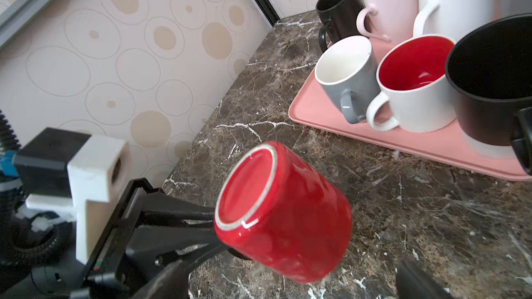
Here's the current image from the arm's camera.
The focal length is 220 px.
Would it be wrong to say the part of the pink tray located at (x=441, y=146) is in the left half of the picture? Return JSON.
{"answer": "yes"}
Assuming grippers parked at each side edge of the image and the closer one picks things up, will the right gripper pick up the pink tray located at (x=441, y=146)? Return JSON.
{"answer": "yes"}
